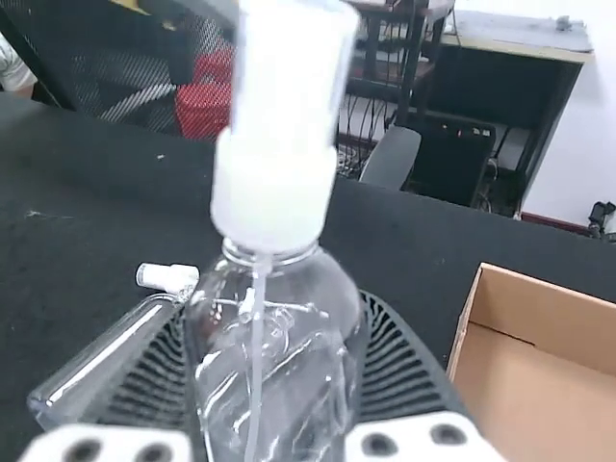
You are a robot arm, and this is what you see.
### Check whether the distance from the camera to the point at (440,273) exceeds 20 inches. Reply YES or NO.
NO

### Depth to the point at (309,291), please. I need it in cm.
10.2 centimetres

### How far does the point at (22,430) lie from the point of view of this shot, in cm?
24.5 centimetres

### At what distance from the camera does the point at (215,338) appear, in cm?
10.2 centimetres

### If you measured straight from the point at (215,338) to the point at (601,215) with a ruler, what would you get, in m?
1.718 metres

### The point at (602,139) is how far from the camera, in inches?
57.7 inches

